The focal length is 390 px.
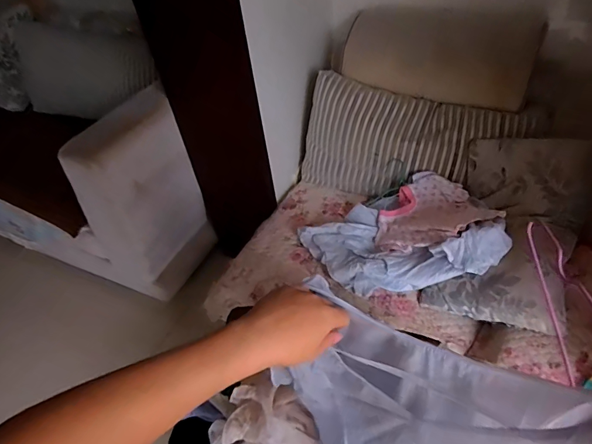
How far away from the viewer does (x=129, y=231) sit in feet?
4.463

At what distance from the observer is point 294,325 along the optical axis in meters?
0.358

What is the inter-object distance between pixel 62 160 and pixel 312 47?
2.869 feet

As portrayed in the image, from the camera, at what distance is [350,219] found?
1.276m

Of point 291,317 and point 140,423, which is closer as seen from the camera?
point 140,423

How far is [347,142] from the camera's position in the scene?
4.385 feet

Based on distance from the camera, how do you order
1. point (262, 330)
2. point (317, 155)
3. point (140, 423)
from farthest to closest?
point (317, 155)
point (262, 330)
point (140, 423)

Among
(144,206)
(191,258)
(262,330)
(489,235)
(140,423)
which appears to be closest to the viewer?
(140,423)

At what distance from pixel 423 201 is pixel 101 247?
3.774 ft

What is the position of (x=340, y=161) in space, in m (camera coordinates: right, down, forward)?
(0.161, -0.217, 1.376)

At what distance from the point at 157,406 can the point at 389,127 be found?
3.724 feet

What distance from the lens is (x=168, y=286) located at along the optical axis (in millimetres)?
1570

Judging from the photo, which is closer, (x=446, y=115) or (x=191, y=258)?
(x=446, y=115)

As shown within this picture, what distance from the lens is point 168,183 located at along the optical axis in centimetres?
130.3

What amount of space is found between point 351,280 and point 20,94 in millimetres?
1944

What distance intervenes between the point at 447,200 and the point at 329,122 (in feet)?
1.615

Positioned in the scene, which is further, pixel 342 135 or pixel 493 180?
pixel 342 135

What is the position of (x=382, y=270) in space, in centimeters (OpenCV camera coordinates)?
(24.2, 13.5, 106.0)

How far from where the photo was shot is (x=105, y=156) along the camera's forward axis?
1.100m

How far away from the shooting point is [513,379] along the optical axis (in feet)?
1.121

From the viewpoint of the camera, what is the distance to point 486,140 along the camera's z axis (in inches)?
45.05

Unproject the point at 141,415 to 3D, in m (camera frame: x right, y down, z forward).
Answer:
(-0.113, 0.143, 0.296)

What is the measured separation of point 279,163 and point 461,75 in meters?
0.675
